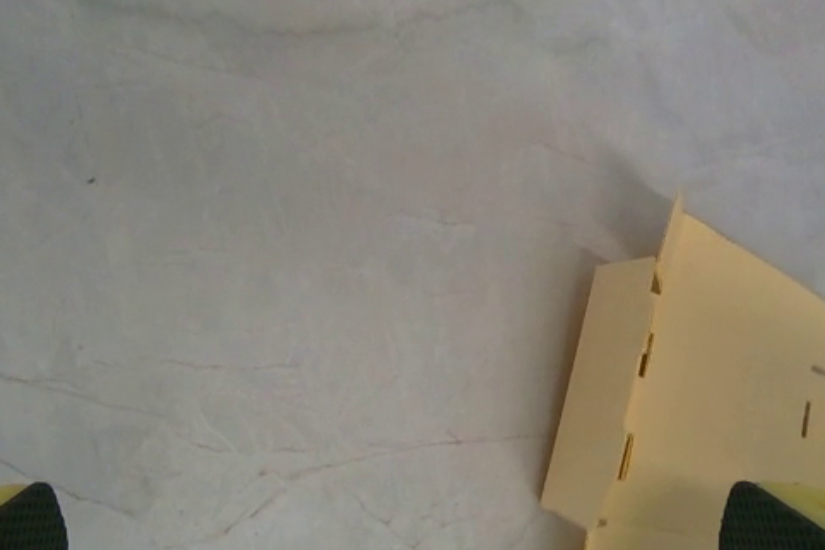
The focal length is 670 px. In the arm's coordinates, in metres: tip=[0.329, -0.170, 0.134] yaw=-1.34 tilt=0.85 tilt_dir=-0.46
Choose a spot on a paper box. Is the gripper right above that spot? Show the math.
Paper box: at (719, 372)
Going straight down, the gripper lands at: (144, 448)
Error right in the image ≈ 0.248 m
Error up in the image ≈ 0.019 m
Image right, in the arm's axes = (cos(yaw), sin(yaw)) = (cos(-1.34), sin(-1.34)) = (0.229, -0.973)
Image up, in the arm's axes = (-sin(yaw), cos(yaw)) = (0.973, 0.229)
Move = error right · image right + error up · image up = 0.248 · (0.229, -0.973) + 0.019 · (0.973, 0.229) = (0.075, -0.237) m
New position = tip + move = (0.329, -0.170) + (0.075, -0.237) = (0.404, -0.407) m
Length of the move = √(0.075² + (-0.237)²) = 0.249 m
Lined up (within 0.02 m)? 0.249 ≥ 0.02, so no
